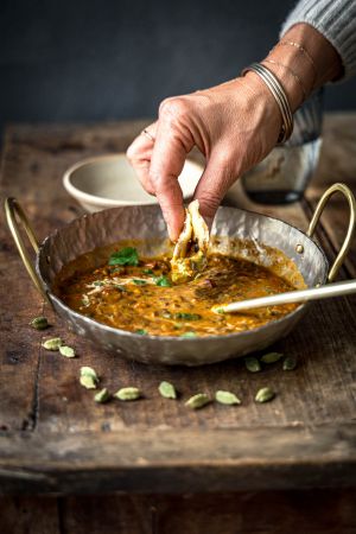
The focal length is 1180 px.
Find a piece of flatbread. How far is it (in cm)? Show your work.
Location: (190, 246)
Endpoints: (183, 281), (198, 202)
Span in the image = √((198 − 183)² + (281 − 202)²) = 80 px
Actual span ≈ 5.9 cm
Distance = focal length × actual span / span in the image = 1180 × 5.9 / 80 = 87.0 cm
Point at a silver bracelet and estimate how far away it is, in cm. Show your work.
Location: (277, 96)
Endpoints: (259, 63), (291, 134)
Span in the image = √((291 − 259)² + (134 − 63)²) = 78 px
Actual span ≈ 5.9 cm
Distance = focal length × actual span / span in the image = 1180 × 5.9 / 78 = 89.3 cm
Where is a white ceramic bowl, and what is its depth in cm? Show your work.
Location: (118, 183)
Endpoints: (63, 183), (198, 179)
Span in the image = √((198 − 63)² + (183 − 179)²) = 135 px
Actual span ≈ 12.3 cm
Distance = focal length × actual span / span in the image = 1180 × 12.3 / 135 = 107.5 cm
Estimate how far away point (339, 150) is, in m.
1.238
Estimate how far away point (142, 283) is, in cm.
86.1
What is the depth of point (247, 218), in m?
0.920
